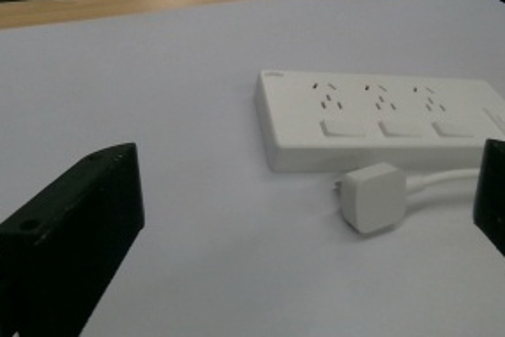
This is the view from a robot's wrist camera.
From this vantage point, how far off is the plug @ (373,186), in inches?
The camera is 8.7 in from the plug @ (373,186).
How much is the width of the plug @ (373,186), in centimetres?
Roughly 4.0 cm.
